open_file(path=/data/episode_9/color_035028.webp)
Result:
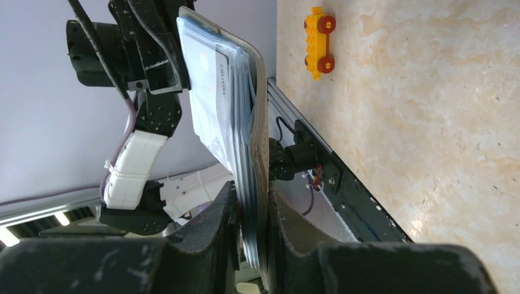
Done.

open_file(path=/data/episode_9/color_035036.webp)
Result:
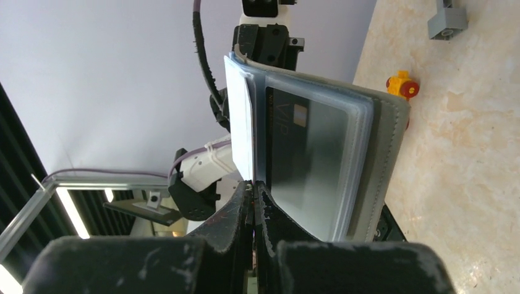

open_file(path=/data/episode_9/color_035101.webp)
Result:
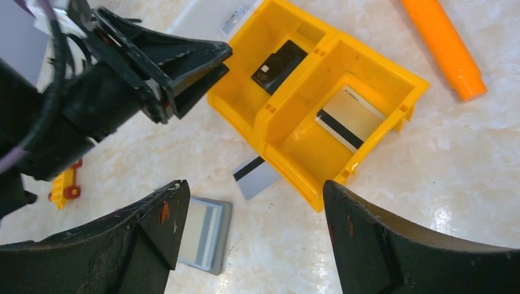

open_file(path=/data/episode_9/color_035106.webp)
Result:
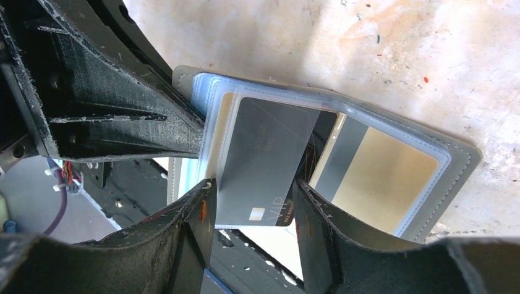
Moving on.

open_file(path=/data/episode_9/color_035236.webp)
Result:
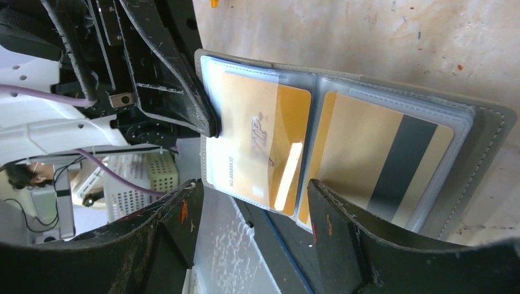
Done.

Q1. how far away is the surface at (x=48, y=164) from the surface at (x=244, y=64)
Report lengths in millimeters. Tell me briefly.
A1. That's roughly 741 mm.

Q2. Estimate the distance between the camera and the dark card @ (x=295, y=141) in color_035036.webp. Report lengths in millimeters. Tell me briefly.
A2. Roughly 148 mm from the viewpoint.

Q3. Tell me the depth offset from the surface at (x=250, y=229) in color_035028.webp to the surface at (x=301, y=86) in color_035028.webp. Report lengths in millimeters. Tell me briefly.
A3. My estimate is 482 mm.

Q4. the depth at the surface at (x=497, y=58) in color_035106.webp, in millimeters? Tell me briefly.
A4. About 110 mm from the camera.

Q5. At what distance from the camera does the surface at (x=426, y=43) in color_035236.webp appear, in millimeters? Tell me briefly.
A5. It's about 146 mm away.

